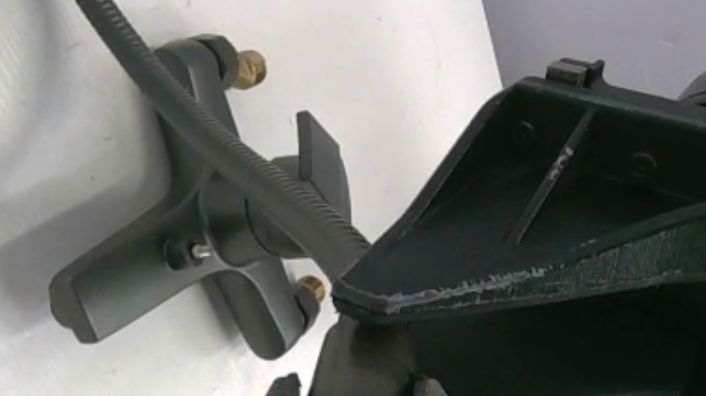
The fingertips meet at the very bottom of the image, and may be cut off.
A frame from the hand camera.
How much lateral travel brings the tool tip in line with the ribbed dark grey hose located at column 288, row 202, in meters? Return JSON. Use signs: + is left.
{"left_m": 0.020}
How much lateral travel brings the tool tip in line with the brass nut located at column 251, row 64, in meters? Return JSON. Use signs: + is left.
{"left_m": 0.066}
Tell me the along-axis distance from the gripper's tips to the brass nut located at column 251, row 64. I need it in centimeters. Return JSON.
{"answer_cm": 28.2}
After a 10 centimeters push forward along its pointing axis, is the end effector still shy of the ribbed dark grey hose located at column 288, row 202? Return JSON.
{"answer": false}
